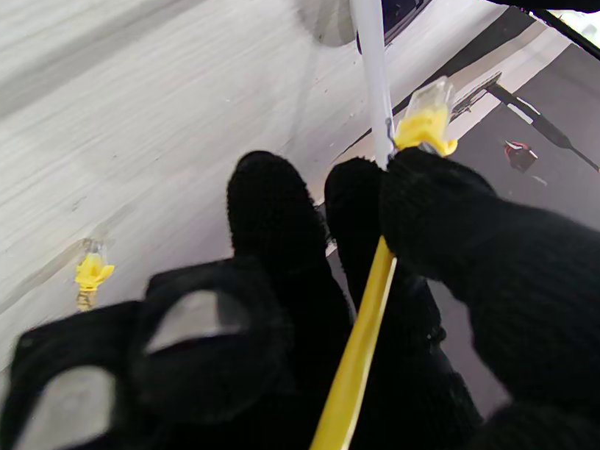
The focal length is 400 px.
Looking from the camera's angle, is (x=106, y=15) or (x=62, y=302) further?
(x=62, y=302)

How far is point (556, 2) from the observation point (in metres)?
0.261

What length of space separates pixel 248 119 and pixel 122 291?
17.2cm

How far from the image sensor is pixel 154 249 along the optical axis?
1.053 ft

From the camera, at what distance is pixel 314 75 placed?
0.300m

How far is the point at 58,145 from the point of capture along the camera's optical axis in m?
0.172

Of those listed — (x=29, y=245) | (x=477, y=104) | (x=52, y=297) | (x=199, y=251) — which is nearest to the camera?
(x=29, y=245)

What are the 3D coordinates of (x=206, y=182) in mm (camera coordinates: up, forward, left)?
(31, 302, 66)

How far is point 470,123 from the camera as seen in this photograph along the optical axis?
66.9cm

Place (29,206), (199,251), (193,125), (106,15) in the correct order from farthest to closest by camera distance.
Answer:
(199,251), (193,125), (29,206), (106,15)

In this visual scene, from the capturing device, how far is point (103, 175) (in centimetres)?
20.8

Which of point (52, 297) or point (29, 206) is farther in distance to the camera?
point (52, 297)

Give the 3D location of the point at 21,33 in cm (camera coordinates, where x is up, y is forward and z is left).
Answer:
(5.7, 12.8, 8.2)

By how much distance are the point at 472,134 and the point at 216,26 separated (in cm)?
58.3

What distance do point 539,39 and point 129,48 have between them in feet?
3.075

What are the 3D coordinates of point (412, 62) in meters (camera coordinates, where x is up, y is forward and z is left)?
(0.205, 0.488, -0.142)

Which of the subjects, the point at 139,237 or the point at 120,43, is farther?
the point at 139,237

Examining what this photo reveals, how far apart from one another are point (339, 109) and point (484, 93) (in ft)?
1.474

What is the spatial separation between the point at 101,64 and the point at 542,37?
0.961 m

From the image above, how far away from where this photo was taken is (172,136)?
0.226 meters

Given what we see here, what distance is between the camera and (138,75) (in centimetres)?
17.5

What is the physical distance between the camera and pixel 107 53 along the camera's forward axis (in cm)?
15.5

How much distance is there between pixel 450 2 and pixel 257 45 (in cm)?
31.1
